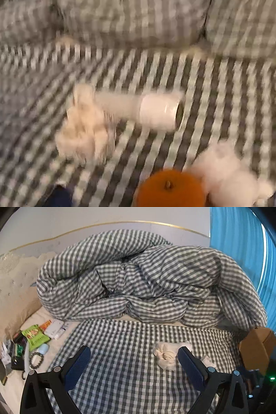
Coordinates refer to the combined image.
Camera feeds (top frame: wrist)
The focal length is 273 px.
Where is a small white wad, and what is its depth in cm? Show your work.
Pixel: (232, 183)
Opposite edges: (213, 205), (249, 168)
Apparent span = √((249 − 213)² + (205 − 168)²) = 52 px
Physical span ≈ 4.3 cm
Depth = focal length × physical span / apparent span = 273 × 4.3 / 52 = 22.6 cm
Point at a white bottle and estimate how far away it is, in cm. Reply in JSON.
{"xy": [144, 108], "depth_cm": 27.5}
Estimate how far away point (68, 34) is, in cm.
46.4
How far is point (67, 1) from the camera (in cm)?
37.4
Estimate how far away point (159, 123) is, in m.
0.27
